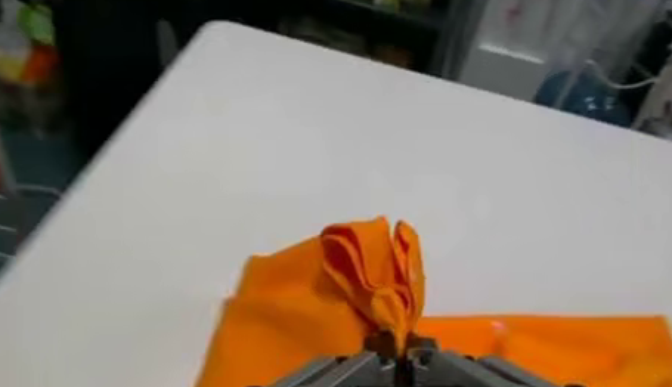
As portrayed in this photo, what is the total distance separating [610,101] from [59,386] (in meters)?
1.998

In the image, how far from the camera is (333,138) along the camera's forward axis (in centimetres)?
51.6

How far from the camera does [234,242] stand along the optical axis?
0.388m

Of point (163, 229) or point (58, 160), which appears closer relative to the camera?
point (163, 229)

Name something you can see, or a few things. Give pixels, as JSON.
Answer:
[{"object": "shirt", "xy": [578, 378]}]

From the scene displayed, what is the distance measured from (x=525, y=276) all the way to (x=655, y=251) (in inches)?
6.89

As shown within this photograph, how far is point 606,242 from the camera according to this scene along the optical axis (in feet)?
1.550

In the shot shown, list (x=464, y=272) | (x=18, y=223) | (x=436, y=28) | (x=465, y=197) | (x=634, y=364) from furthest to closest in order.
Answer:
(x=436, y=28) → (x=18, y=223) → (x=465, y=197) → (x=464, y=272) → (x=634, y=364)

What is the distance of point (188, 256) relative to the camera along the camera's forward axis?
1.217ft

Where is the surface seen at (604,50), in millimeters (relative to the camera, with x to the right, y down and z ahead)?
(1128, -598, 1983)

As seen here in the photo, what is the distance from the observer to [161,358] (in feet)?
1.009

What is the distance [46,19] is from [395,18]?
1.144 meters

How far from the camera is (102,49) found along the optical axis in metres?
1.135

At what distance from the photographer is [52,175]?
4.795ft

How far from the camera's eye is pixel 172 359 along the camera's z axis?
0.308m

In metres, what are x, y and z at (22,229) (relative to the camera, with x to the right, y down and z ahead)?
(-0.336, 0.040, 0.546)

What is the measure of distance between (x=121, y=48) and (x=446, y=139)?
0.867m

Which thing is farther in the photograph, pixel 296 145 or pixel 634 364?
pixel 296 145
